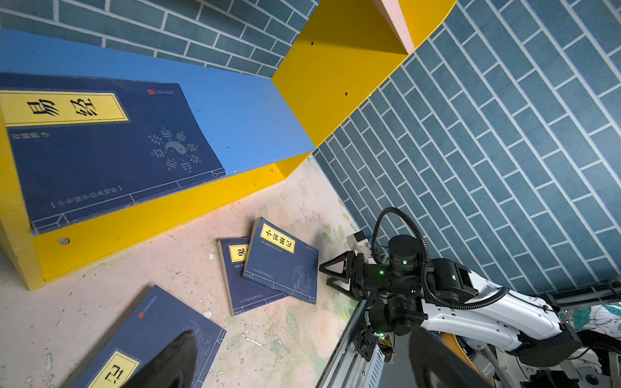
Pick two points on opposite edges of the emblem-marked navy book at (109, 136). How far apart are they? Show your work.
Actual span ≈ 13.7 cm
Opposite edges: (93, 78), (129, 206)
Apparent span = √((129 - 93)² + (206 - 78)²) = 133 px
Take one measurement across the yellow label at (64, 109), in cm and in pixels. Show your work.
Actual span ≈ 3.3 cm
Opposite edges: (64, 91), (64, 124)
Apparent span = 124 - 91 = 33 px
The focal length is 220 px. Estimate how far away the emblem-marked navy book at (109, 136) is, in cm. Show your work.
Depth = focal length × actual span / apparent span = 220 × 13.7 / 133 = 22.7 cm
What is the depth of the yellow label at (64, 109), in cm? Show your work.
Depth = focal length × actual span / apparent span = 220 × 3.3 / 33 = 22.0 cm
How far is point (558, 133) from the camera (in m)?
0.53
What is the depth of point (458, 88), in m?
0.60
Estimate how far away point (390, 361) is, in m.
0.59
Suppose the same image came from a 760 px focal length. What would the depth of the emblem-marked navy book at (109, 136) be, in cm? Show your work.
Depth = focal length × actual span / apparent span = 760 × 13.7 / 133 = 78.3 cm
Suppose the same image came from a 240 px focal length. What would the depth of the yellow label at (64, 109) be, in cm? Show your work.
Depth = focal length × actual span / apparent span = 240 × 3.3 / 33 = 24.0 cm
